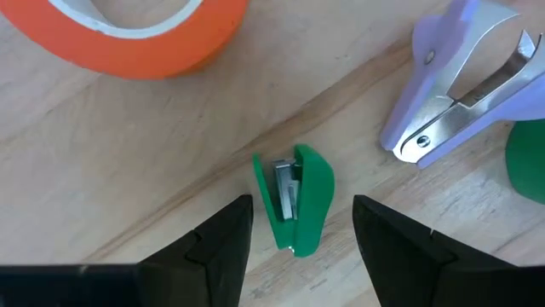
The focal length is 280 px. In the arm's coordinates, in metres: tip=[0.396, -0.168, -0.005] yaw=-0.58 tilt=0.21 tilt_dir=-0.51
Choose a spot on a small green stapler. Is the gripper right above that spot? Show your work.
Small green stapler: at (295, 203)
Going straight down, the gripper lands at: (300, 204)
Gap right in the image ~ -0.007 m
Gap up in the image ~ 0.011 m
Image right, in the arm's axes = (cos(yaw), sin(yaw)) = (cos(-0.58), sin(-0.58)) = (0.836, -0.548)
Image up, in the arm's axes = (-sin(yaw), cos(yaw)) = (0.548, 0.836)
Move = gap right * image right + gap up * image up = -0.007 * (0.836, -0.548) + 0.011 * (0.548, 0.836) = (0.000, 0.013) m
Goal = tip + move = (0.396, -0.168) + (0.000, 0.013) = (0.396, -0.155) m
Distance to move = sqrt(0.000**2 + 0.013**2) = 0.013 m
Lined up (within 0.02 m)? 0.013 < 0.02, so yes
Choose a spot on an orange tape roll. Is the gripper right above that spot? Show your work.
Orange tape roll: at (145, 34)
Going straight down, the gripper lands at: (300, 204)
Gap right in the image ~ -0.044 m
Gap up in the image ~ 0.060 m
Image right, in the arm's axes = (cos(yaw), sin(yaw)) = (cos(-0.58), sin(-0.58)) = (0.836, -0.548)
Image up, in the arm's axes = (-sin(yaw), cos(yaw)) = (0.548, 0.836)
Move = gap right * image right + gap up * image up = -0.044 * (0.836, -0.548) + 0.060 * (0.548, 0.836) = (-0.004, 0.074) m
Goal = tip + move = (0.396, -0.168) + (-0.004, 0.074) = (0.392, -0.094) m
Distance to move = sqrt((-0.004)**2 + 0.074**2) = 0.074 m
Lined up (within 0.02 m)? 0.074 >= 0.02, so no
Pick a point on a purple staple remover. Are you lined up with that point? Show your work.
Purple staple remover: at (442, 94)
Going straight down, the gripper lands at: (300, 204)
Gap right in the image ~ 0.038 m
Gap up in the image ~ 0.044 m
Image right, in the arm's axes = (cos(yaw), sin(yaw)) = (cos(-0.58), sin(-0.58)) = (0.836, -0.548)
Image up, in the arm's axes = (-sin(yaw), cos(yaw)) = (0.548, 0.836)
Move = gap right * image right + gap up * image up = 0.038 * (0.836, -0.548) + 0.044 * (0.548, 0.836) = (0.056, 0.016) m
Goal = tip + move = (0.396, -0.168) + (0.056, 0.016) = (0.452, -0.152) m
Distance to move = sqrt(0.056**2 + 0.016**2) = 0.058 m
Lined up (within 0.02 m)? 0.058 >= 0.02, so no
